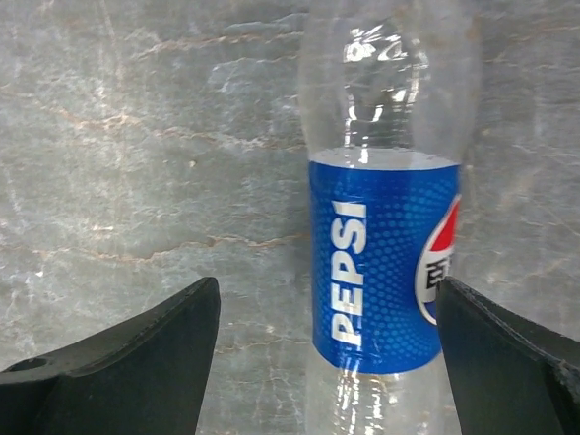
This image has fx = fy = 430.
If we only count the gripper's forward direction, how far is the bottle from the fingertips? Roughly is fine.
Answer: 5 cm
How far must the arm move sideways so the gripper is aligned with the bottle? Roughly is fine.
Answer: right 2 cm
